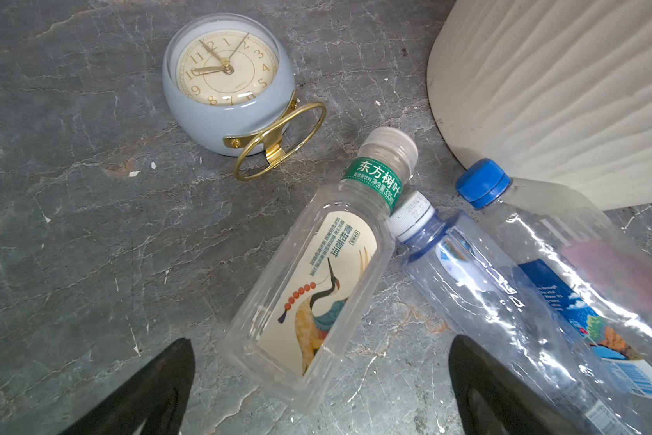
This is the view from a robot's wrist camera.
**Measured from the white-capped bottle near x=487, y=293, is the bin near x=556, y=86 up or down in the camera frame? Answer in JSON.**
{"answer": "up"}

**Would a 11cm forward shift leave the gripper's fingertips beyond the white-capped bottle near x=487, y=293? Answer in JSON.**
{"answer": true}

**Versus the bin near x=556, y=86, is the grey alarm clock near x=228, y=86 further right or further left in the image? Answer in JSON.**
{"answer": "left"}

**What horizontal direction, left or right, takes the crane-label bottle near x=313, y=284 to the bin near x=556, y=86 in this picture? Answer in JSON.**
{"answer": "right"}

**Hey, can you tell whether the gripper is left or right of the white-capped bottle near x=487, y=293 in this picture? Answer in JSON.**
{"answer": "left"}

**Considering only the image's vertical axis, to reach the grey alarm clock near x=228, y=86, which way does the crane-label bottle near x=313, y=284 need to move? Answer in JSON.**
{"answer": "up"}

